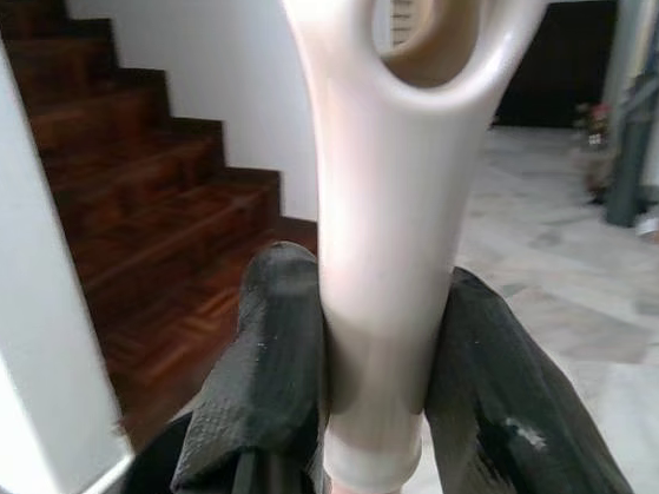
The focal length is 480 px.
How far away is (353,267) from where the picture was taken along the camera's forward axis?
2.66 inches

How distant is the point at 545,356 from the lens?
0.07 m

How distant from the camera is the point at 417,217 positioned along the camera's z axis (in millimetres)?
62

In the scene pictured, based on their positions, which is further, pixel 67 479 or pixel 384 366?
pixel 67 479

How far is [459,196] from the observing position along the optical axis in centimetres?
6.4

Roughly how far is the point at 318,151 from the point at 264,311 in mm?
26

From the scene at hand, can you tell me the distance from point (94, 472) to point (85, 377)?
0.614ft

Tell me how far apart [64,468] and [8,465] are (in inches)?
5.62

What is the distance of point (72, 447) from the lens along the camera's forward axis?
2.680 feet

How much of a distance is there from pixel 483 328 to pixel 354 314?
0.02m

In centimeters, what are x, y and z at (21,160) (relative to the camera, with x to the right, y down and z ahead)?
(-43.0, -12.0, 67.2)

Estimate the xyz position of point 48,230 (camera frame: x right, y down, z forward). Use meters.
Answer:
(-0.421, -0.025, 0.722)

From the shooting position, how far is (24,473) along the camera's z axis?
2.781 ft

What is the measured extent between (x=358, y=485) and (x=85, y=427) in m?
0.89

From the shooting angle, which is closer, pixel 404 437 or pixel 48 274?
pixel 404 437

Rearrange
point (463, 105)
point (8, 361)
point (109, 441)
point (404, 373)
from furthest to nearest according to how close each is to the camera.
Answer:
point (109, 441) → point (8, 361) → point (404, 373) → point (463, 105)

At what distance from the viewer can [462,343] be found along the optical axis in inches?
2.85

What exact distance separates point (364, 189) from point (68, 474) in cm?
96.4

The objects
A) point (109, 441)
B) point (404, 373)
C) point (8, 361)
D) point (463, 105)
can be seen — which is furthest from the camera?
point (109, 441)

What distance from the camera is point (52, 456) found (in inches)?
31.04

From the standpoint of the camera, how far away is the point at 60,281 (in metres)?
0.75

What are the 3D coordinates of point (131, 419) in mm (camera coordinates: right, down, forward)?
(-378, 329, 914)

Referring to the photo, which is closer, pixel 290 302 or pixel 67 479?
pixel 290 302
